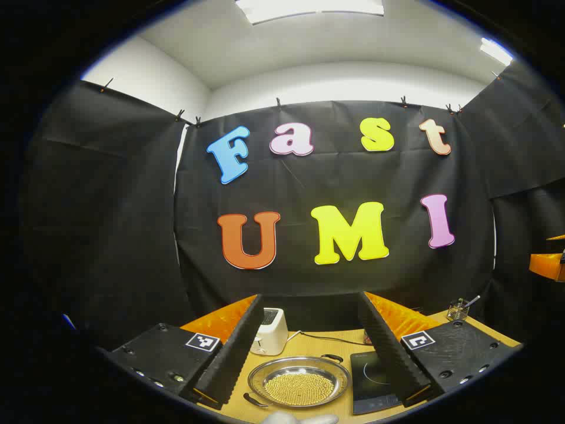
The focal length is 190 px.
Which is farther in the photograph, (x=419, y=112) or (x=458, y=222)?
(x=419, y=112)

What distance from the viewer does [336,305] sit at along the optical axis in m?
0.709

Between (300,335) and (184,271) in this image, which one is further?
(184,271)

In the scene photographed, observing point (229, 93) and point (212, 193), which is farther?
point (229, 93)

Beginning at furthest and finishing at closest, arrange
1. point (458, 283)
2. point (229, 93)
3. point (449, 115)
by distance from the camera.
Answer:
1. point (229, 93)
2. point (449, 115)
3. point (458, 283)

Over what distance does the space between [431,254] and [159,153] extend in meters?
1.536

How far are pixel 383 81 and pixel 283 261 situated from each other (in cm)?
150.3

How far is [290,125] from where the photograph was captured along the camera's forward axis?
89.3 centimetres

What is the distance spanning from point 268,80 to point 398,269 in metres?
2.023

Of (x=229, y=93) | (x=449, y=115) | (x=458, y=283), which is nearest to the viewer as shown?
(x=458, y=283)

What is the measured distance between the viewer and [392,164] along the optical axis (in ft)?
2.556

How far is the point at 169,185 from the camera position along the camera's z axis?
2.951 feet

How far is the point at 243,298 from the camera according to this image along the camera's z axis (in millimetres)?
802

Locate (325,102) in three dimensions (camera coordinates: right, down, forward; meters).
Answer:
(0.211, -0.711, 0.881)

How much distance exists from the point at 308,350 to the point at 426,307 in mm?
643

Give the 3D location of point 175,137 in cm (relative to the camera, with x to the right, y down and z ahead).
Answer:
(-68.4, -51.0, 94.1)

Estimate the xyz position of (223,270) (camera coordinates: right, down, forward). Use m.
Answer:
(-0.290, 0.309, 0.836)

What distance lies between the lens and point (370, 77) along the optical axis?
96.7cm

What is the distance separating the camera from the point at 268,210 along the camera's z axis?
853 millimetres

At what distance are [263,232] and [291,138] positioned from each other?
54.0cm

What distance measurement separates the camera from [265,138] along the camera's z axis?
2.976ft

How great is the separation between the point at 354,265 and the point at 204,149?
1.037 meters

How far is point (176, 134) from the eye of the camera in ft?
3.129
